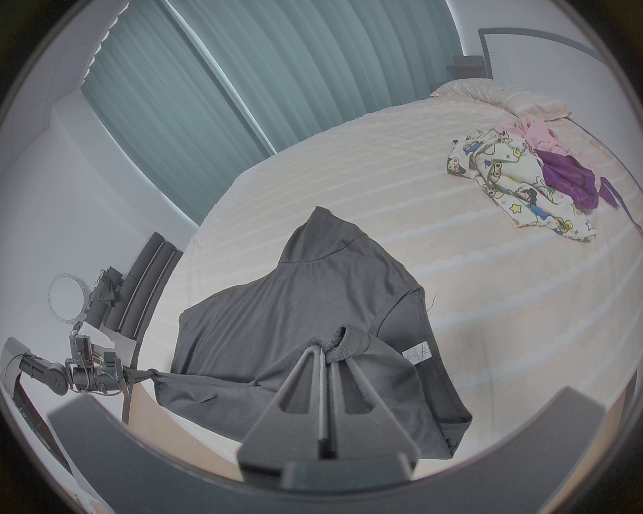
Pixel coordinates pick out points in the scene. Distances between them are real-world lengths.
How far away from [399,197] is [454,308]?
0.247 metres

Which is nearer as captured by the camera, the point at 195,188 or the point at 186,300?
the point at 186,300

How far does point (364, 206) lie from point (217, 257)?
49.4cm

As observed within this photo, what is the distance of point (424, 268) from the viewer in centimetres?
23.2

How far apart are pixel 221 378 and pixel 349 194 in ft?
1.587

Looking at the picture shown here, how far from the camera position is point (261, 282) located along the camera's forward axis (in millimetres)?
353

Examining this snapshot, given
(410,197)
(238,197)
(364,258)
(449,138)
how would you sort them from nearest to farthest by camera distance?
(364,258) → (410,197) → (449,138) → (238,197)

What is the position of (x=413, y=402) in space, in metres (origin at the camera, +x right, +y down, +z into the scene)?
(0.094, 0.149, 0.134)

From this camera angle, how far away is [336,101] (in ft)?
3.425

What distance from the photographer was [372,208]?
0.351m

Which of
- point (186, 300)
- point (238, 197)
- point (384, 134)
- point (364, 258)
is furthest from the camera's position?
point (238, 197)

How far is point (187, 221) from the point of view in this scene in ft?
6.756

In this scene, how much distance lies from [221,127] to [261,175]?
890 mm

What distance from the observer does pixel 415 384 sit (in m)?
0.148

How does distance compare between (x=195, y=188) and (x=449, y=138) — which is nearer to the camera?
(x=449, y=138)

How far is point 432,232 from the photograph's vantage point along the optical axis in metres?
0.258

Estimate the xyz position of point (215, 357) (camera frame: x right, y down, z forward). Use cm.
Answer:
(-21.3, 20.2, 28.6)

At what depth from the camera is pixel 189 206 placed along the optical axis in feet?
6.252

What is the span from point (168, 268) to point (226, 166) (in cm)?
135.6

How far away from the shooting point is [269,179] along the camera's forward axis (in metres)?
0.791

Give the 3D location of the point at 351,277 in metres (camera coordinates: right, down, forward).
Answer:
(0.048, 0.032, 0.272)

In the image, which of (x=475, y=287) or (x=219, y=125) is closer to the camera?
(x=475, y=287)

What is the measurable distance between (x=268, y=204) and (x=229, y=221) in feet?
0.768
